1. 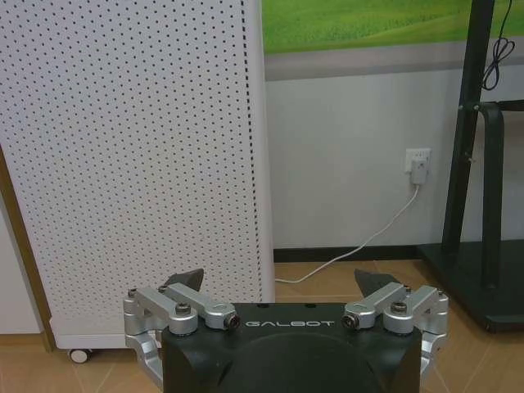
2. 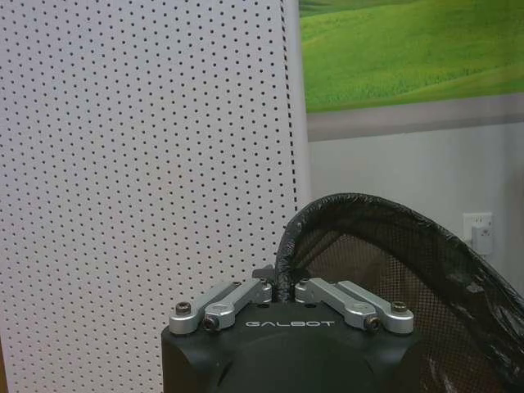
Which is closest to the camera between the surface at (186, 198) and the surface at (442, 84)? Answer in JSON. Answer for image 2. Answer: {"answer": "surface at (186, 198)"}
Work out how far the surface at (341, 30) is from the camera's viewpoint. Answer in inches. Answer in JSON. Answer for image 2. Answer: {"answer_in": 37.2}
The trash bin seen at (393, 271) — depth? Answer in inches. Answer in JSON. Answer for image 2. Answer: {"answer_in": 12.0}
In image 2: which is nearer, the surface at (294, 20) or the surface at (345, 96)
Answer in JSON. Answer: {"answer": "surface at (294, 20)"}
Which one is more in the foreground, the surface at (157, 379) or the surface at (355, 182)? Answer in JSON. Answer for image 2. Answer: {"answer": "surface at (157, 379)"}
